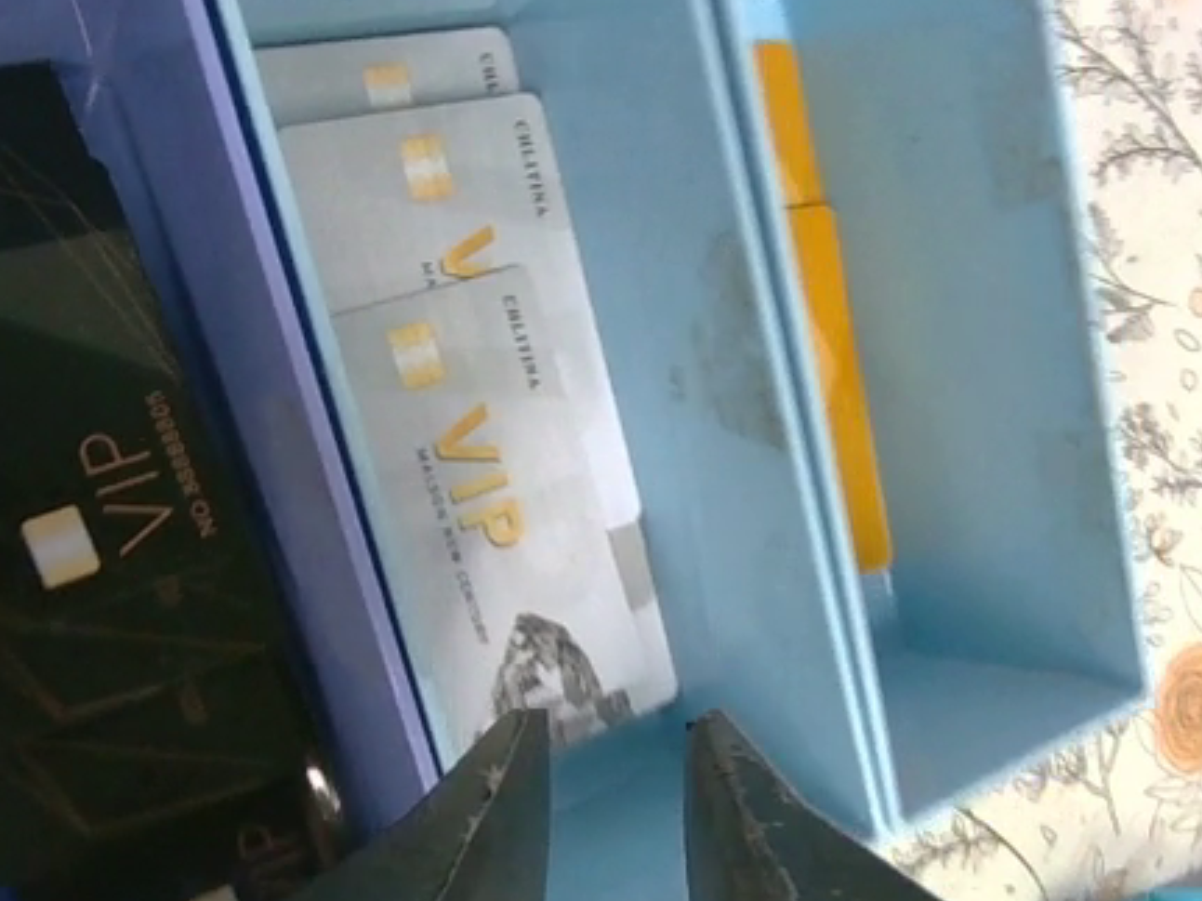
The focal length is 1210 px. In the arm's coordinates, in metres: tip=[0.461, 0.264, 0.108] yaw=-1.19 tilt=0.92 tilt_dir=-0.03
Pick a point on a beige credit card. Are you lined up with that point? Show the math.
Beige credit card: pixel (531, 631)
Going straight down, the gripper lands at: (405, 665)
Error right in the image ≈ 0.027 m
Error up in the image ≈ 0.005 m
Image right, in the arm's axes = (cos(yaw), sin(yaw)) = (cos(-1.19), sin(-1.19)) = (0.372, -0.928)
Image up, in the arm's axes = (-sin(yaw), cos(yaw)) = (0.928, 0.372)
Move = error right × image right + error up × image up = 0.027 × (0.372, -0.928) + 0.005 × (0.928, 0.372) = (0.015, -0.023) m
Target = tip + move = (0.461, 0.264) + (0.015, -0.023) = (0.476, 0.241) m
Length of the move = √(0.015² + (-0.023)²) = 0.027 m
Lined up (within 0.02 m)? 0.027 ≥ 0.02, so no
